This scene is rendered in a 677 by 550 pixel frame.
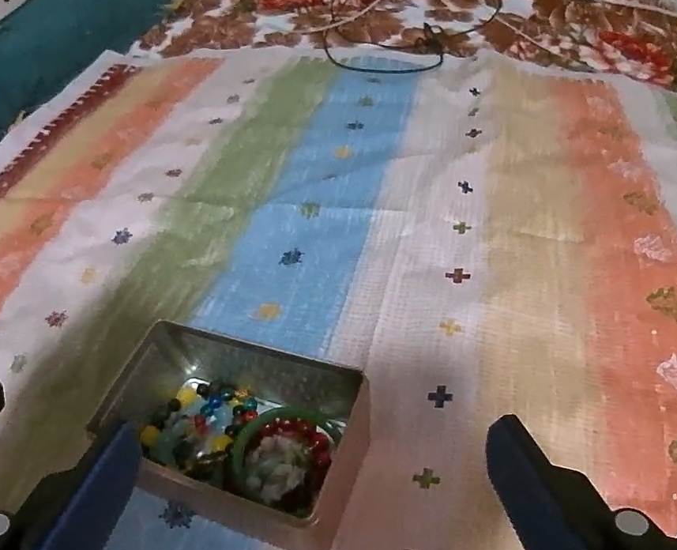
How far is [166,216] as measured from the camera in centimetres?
47.5

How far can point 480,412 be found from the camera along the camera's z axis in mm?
296

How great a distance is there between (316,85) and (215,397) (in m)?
0.493

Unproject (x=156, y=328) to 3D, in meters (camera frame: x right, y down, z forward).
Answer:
(-0.114, 0.033, 0.289)

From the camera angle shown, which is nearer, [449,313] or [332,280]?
[449,313]

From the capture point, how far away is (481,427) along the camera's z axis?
289 millimetres

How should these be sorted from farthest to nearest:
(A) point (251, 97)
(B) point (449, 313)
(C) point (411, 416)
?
(A) point (251, 97) → (B) point (449, 313) → (C) point (411, 416)

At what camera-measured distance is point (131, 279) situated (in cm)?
41.4

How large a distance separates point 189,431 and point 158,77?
2.229 ft

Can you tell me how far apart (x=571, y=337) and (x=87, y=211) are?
0.501 metres

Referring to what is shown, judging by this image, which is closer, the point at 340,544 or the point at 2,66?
the point at 340,544

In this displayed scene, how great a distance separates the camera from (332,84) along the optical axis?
2.157 feet

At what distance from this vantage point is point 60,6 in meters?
0.826

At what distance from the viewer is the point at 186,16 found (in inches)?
36.14

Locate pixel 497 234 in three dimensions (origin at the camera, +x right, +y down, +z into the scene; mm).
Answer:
(139, -36, 410)

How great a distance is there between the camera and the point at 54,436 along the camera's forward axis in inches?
11.67

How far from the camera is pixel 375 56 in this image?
0.721 m

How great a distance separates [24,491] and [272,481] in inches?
7.14

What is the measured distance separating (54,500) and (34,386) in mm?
320

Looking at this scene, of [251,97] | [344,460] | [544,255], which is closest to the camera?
[344,460]

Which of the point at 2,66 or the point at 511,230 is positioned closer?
the point at 511,230

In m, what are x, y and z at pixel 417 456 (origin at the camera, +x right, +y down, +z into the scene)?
(0.049, 0.110, 0.280)

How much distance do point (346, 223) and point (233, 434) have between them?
221 mm
